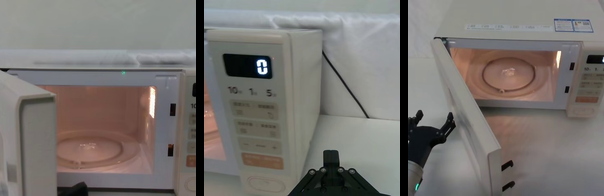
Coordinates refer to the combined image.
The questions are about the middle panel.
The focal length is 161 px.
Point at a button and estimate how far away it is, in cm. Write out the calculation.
Position in the image: (265, 183)
Edge pixels: (248, 181), (285, 187)
Size in the image = sqrt((285 - 248)^2 + (187 - 181)^2) = 37 px
Real size: about 5.8 cm
Depth = focal length * real size / size in the image = 161 * 5.8 / 37 = 25.2 cm
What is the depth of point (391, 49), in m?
0.415
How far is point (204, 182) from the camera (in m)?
0.285
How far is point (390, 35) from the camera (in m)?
0.402
